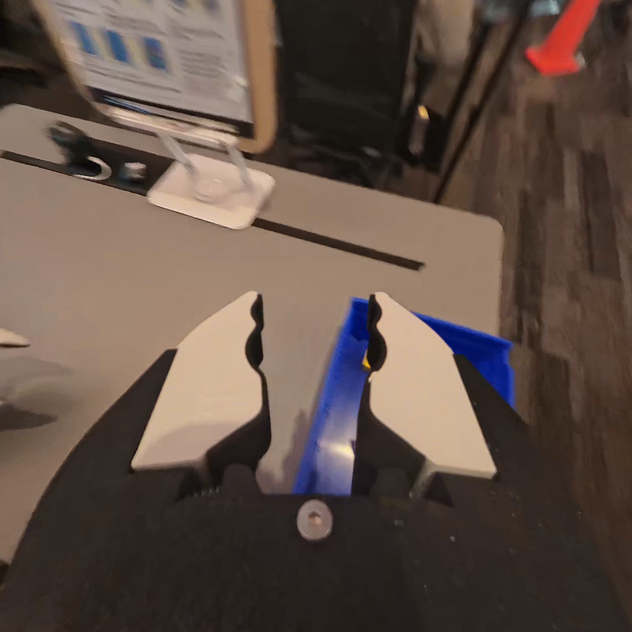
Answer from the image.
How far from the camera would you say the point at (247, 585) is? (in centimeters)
4.2 cm.
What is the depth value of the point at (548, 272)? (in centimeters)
144.7 cm.
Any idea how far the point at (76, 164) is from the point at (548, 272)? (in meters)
1.859 m.
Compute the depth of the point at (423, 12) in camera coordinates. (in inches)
33.0 in.
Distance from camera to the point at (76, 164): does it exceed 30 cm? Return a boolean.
True
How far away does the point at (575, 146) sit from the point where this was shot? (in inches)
73.9 in.
